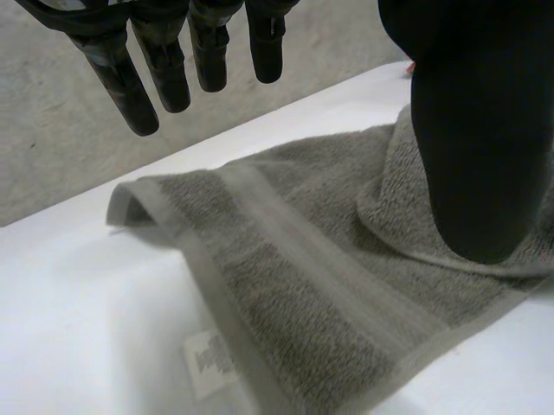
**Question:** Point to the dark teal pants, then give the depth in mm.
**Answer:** can't see any dark teal pants

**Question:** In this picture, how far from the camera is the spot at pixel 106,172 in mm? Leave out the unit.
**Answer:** 604

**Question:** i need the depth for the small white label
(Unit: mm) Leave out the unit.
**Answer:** 209

